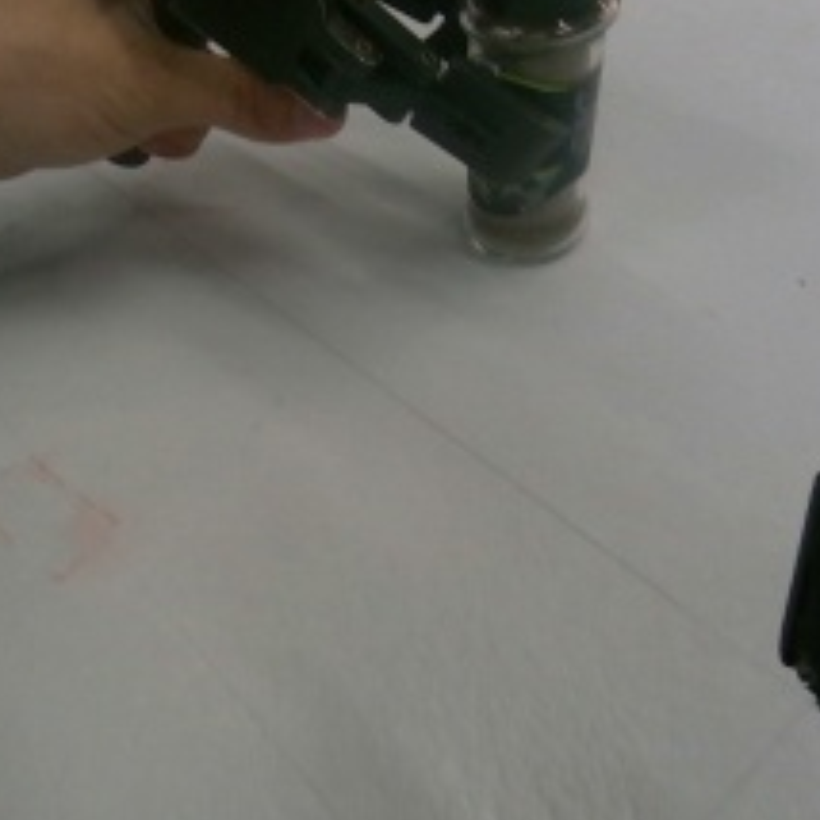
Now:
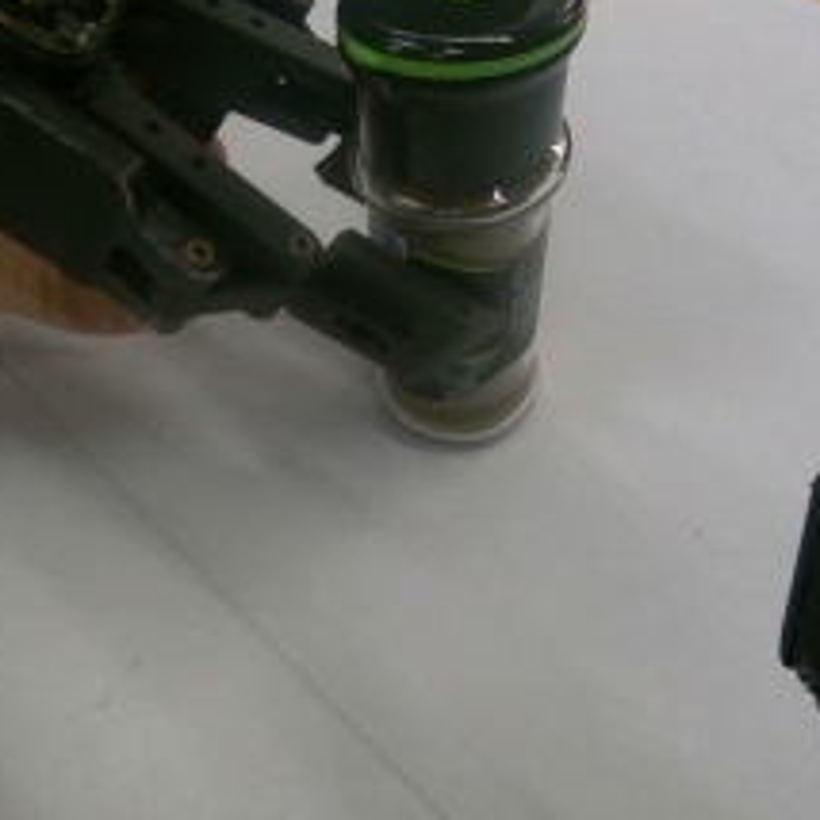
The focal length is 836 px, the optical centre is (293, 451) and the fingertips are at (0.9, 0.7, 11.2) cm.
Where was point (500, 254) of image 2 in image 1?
[566, 78]
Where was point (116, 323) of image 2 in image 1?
[285, 127]
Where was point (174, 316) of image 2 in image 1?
[340, 100]
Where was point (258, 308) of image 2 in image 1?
[393, 111]
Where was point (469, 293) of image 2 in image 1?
[543, 108]
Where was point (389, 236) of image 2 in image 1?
[486, 63]
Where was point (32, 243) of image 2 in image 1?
[239, 50]
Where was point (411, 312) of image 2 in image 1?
[502, 113]
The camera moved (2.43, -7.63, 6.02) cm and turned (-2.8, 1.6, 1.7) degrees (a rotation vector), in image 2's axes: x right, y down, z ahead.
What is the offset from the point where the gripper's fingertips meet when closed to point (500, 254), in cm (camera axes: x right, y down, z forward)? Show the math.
Same point in image 1: (566, 78)
Lens distortion: small
With the camera's turn undone = (566, 78) rotated by (2.8, -1.6, -1.7) degrees = (535, 24)
Parallax in y = 24 - 254 = -230 px
Pixels from centre = 24 - 451 = -427 px
Depth = (focal length * move down - pixels from centre * move ahead) / parallax = (836 * (-7.63) - (-427) * 6.02) / (-230) = (-6378.68 - (-2570.54)) / (-230) = -3808.14 / (-230) = 16.6 cm
Right of the camera = (x - centre x) * depth / focal length = (500 - 293) * 16.6 / 836 = 4.1 cm
Down from the camera = (y - centre y) * depth / focal length = (254 - 451) * 16.6 / 836 = -3.9 cm
Offset = (right, down, depth) - fingertips = (4.1, -3.9, 16.6) - (0.9, 0.7, 11.2) = (3.2, -4.6, 5.4) cm
Between the fingers? no
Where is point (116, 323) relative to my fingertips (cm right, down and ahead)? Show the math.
Same point in image 1: (285, 127)
Lens distortion: small
With the camera's turn undone = (285, 127) rotated by (2.8, -1.6, -1.7) degrees = (251, 80)
Parallax in y = 80 - 323 = -243 px
Pixels from centre = 80 - 451 = -371 px
Depth = (focal length * move down - pixels from centre * move ahead) / parallax = (836 * (-7.63) - (-371) * 6.02) / (-243) = (-6378.68 - (-2233.42)) / (-243) = -4145.26 / (-243) = 17.1 cm
Right of the camera = (x - centre x) * depth / focal length = (116 - 293) * 17.1 / 836 = -3.6 cm
Down from the camera = (y - centre y) * depth / focal length = (323 - 451) * 17.1 / 836 = -2.6 cm
Offset = (right, down, depth) - fingertips = (-3.6, -2.6, 17.1) - (0.9, 0.7, 11.2) = (-4.5, -3.3, 5.9) cm
Between the fingers? no
